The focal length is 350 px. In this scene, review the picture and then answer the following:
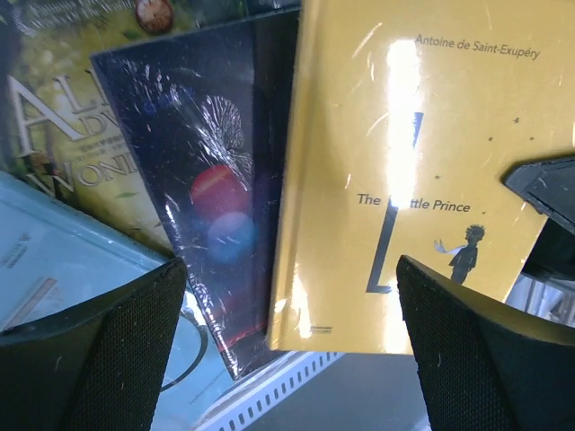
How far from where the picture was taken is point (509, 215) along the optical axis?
7.49 inches

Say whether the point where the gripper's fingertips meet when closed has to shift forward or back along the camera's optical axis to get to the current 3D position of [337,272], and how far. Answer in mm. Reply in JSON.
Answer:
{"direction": "forward", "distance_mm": 56}

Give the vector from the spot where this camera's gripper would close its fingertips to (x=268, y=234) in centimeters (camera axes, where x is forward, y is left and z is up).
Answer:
(6.3, 1.3, 0.8)

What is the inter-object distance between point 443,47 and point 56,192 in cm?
20.3

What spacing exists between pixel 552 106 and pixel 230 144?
0.511 feet

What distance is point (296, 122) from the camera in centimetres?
16.4

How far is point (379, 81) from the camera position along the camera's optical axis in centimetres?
15.5

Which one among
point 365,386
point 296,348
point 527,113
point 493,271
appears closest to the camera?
point 527,113

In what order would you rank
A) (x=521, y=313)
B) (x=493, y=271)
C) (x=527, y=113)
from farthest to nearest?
(x=493, y=271)
(x=527, y=113)
(x=521, y=313)

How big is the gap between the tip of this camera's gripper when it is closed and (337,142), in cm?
6.2

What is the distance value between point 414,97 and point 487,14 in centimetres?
4.1

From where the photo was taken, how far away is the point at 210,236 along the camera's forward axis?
19.6 centimetres

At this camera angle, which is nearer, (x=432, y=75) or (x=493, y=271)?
(x=432, y=75)

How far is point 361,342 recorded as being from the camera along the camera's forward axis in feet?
0.763

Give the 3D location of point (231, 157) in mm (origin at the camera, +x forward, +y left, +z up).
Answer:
(184, 32, 31)

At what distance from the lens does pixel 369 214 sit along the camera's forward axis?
187 millimetres

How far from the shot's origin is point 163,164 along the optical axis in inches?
6.68

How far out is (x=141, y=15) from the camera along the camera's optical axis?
0.165 m

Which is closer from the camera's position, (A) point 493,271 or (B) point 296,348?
(A) point 493,271

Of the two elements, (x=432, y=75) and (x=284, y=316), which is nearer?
(x=432, y=75)

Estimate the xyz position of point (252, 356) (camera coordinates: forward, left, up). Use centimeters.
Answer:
(24.5, 2.8, -9.7)

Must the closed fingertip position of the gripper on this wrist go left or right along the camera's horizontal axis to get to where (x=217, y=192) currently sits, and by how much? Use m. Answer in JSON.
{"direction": "left", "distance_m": 0.038}

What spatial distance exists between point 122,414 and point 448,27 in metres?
0.180

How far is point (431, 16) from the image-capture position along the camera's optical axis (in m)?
0.143

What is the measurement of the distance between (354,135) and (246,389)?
0.969 feet

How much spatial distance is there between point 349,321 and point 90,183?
0.567 ft

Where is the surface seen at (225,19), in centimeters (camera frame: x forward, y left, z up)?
(17.9, 3.4, 10.1)
